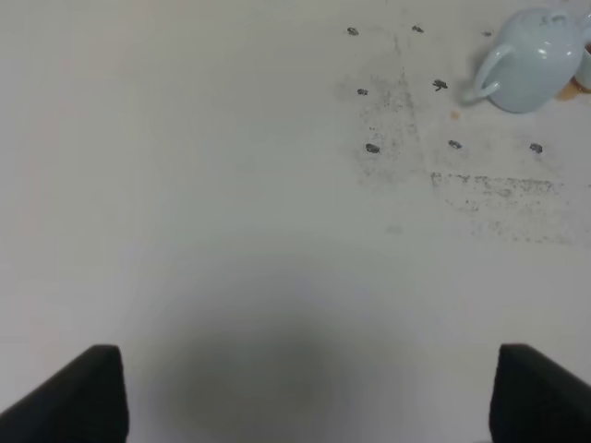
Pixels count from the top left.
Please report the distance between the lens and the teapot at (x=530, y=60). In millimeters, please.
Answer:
430 mm
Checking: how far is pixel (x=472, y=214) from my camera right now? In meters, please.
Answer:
0.415 m
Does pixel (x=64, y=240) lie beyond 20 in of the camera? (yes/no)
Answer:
no
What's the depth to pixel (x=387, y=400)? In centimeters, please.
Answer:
33.1 cm
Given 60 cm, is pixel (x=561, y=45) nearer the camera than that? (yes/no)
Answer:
yes
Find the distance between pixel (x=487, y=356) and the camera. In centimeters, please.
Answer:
35.2 cm
